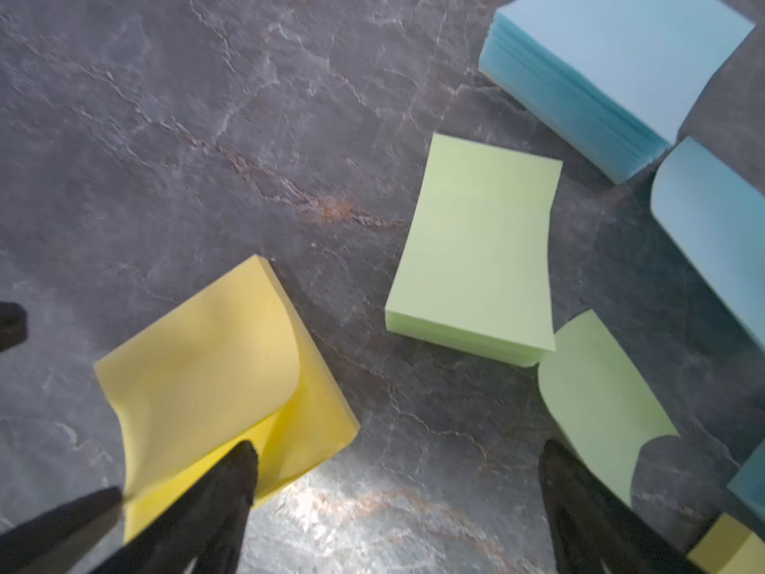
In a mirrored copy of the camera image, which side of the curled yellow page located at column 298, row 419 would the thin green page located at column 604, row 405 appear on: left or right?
left
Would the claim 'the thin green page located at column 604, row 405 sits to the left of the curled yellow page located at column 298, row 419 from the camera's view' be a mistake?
yes
